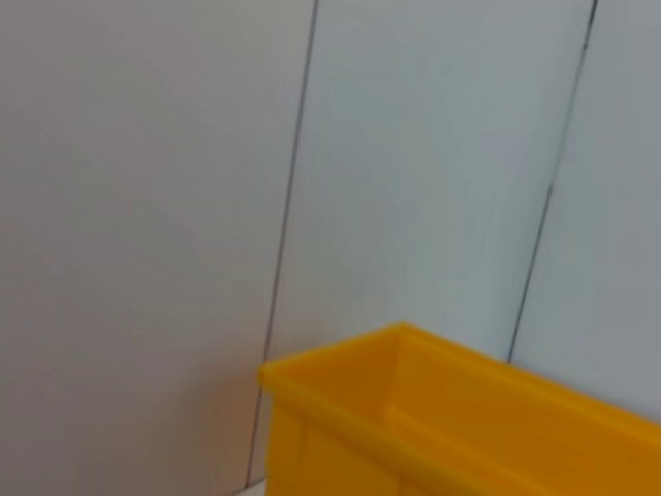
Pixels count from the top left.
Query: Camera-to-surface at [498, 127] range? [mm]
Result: 556
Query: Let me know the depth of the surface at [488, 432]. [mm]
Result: 388
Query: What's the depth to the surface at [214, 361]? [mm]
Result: 373
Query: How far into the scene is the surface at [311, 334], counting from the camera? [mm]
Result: 435
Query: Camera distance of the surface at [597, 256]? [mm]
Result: 657
